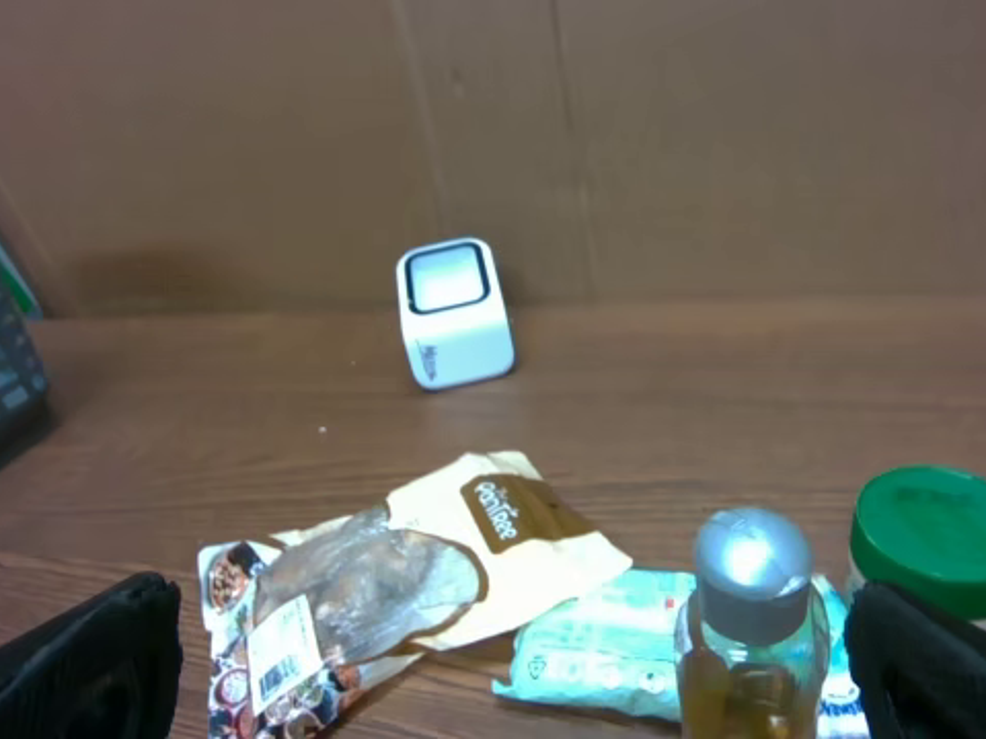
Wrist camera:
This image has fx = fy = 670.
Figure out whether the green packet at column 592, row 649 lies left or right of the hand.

Right.

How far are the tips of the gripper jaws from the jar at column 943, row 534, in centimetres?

24.4 cm.

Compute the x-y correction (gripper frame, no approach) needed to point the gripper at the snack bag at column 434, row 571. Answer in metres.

Left 0.055 m and down 0.190 m.

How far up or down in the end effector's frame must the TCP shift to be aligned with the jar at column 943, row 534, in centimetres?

Down 10.3 cm.

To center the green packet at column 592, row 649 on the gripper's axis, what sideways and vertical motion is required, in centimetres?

Right 2.9 cm and down 18.3 cm.

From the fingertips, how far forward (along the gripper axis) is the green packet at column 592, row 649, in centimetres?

16.1 cm.

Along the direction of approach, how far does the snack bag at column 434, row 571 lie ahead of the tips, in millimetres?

221 mm.

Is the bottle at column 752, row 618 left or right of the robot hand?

Right.

